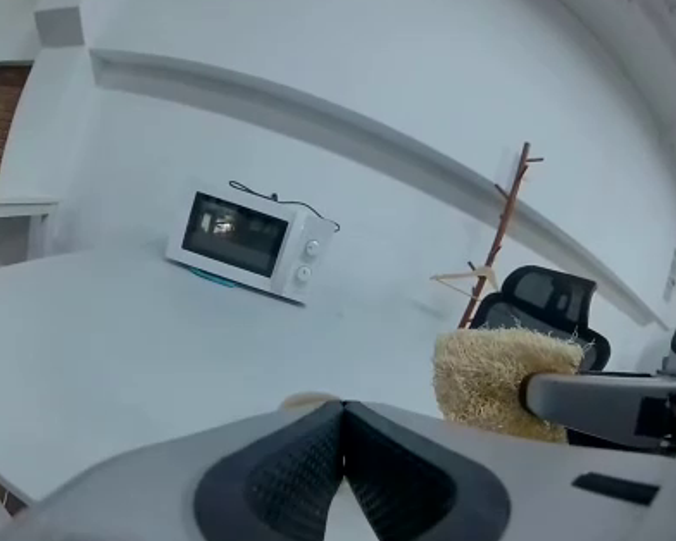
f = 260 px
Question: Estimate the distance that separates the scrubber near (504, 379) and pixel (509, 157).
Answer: around 1334 millimeters

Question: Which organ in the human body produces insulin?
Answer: the pancreas

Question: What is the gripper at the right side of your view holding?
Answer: a straw-coloured fibrous pad

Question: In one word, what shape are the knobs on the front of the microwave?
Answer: Round

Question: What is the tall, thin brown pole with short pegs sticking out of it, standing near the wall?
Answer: a coat rack

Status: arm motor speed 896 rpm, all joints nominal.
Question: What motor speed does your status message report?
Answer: 896 rpm

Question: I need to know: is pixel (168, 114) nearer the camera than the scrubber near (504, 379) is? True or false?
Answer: false

